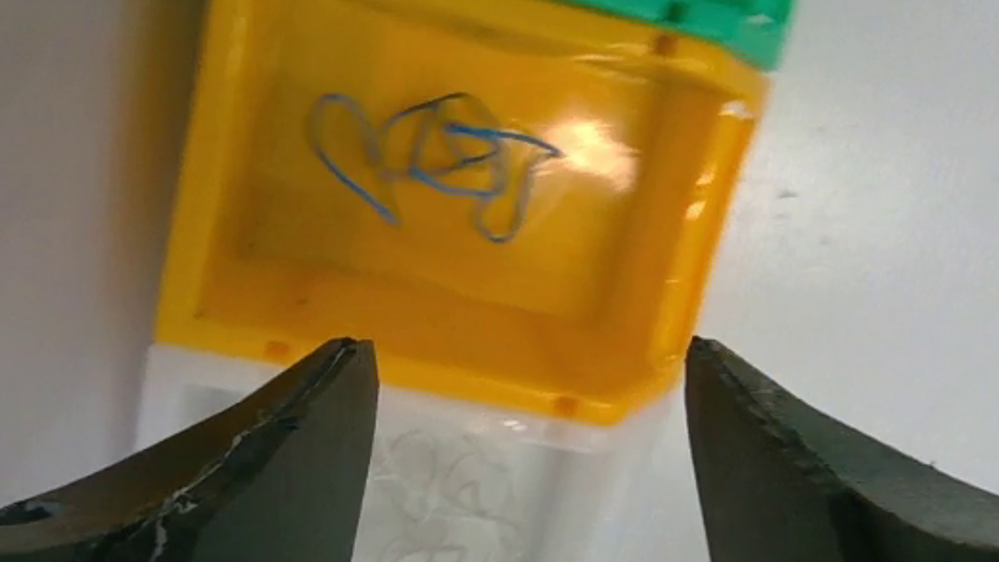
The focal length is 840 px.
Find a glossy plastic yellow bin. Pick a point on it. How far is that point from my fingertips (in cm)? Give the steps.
Where the fingertips would meet: at (531, 360), depth ≈ 14.9 cm
Glossy plastic yellow bin: at (232, 173), depth ≈ 24.6 cm
Forward = object depth - fingertip depth = 24.6 - 14.9 = 9.7 cm
Right of the fingertips ≈ -8.9 cm
Down from the fingertips ≈ -4.3 cm
Distance = √(forward² + right² + down²) = √(9.7² + (-8.9)² + (-4.3)²) = 13.8 cm
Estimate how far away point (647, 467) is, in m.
0.362
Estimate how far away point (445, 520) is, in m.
0.352
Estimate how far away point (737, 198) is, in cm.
33.8
